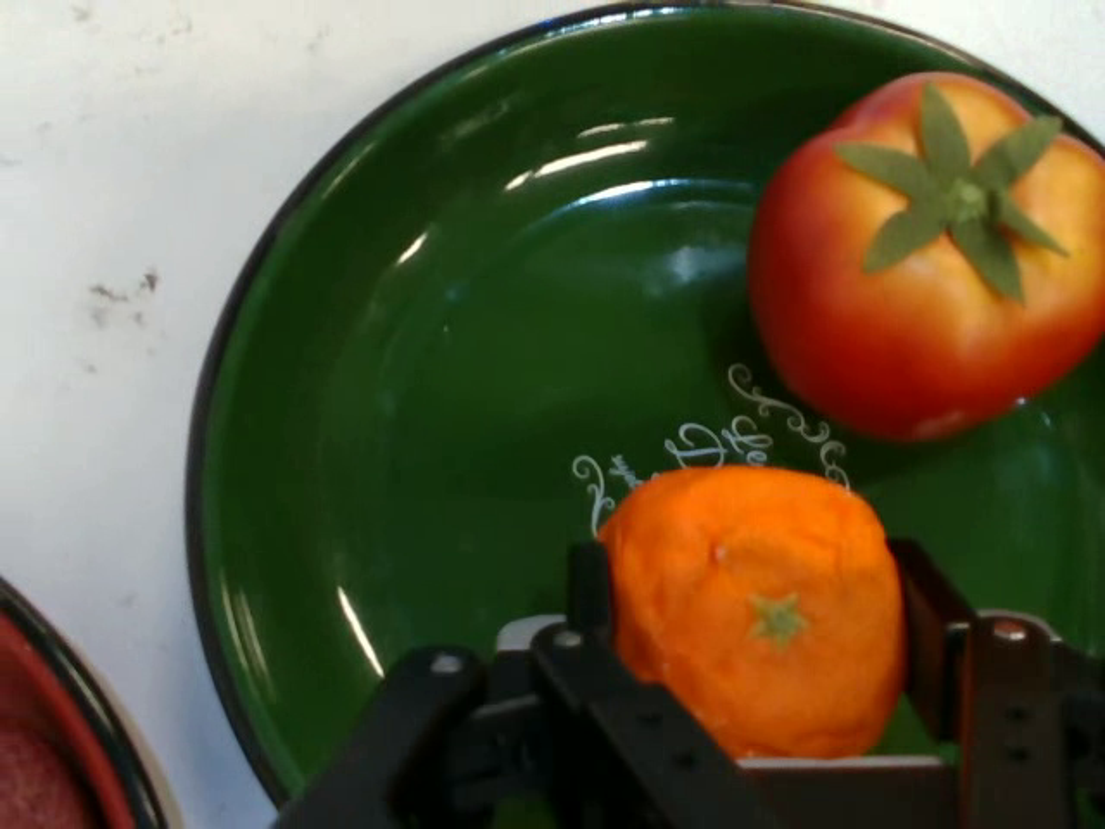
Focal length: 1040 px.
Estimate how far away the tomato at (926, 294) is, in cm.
21.1
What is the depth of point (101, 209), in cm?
27.3
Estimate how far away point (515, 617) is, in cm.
23.4
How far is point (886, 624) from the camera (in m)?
0.161
